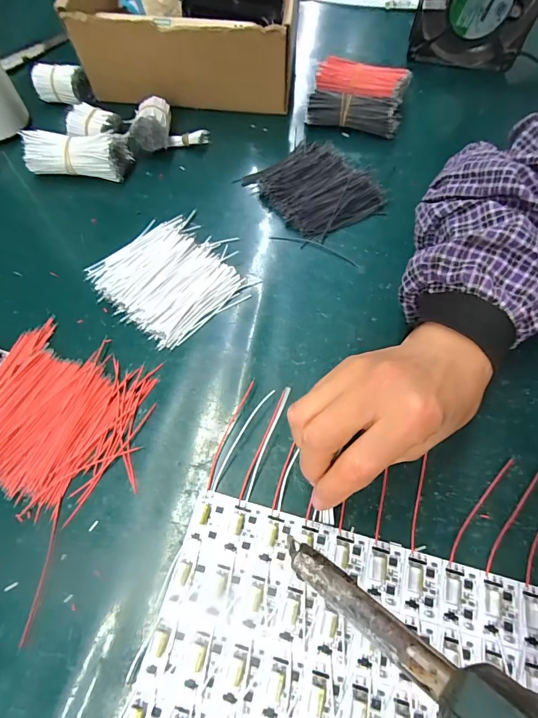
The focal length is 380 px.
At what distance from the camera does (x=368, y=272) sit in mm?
331

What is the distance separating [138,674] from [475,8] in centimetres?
62.8

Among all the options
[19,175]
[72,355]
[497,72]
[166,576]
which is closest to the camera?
[166,576]

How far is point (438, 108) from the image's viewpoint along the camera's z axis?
493 mm

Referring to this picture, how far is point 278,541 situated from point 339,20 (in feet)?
1.997

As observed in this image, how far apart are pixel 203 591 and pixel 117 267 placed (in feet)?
0.827

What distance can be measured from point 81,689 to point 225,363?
20.7 centimetres

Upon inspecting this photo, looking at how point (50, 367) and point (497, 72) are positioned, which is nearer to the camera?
point (50, 367)

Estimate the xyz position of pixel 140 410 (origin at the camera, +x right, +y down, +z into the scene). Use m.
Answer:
(-0.094, 0.037, 0.279)

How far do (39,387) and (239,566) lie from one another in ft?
0.608

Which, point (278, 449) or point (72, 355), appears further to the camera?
point (72, 355)

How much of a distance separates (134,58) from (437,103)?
364 millimetres

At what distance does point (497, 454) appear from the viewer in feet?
0.862

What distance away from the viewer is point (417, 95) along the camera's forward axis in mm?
438

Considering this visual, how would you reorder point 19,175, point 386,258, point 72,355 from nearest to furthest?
point 72,355 → point 386,258 → point 19,175

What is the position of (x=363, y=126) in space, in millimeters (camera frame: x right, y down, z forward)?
(97, -241, 397)

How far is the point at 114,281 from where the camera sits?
1.039 ft

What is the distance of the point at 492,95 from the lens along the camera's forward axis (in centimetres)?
46.6

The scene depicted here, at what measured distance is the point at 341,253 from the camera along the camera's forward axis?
0.339m

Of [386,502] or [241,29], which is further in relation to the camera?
[241,29]

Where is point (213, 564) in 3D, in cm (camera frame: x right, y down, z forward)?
(-3.4, 12.6, 23.4)

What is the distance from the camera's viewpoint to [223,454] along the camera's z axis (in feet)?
0.871

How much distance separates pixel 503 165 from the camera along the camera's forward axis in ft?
0.882
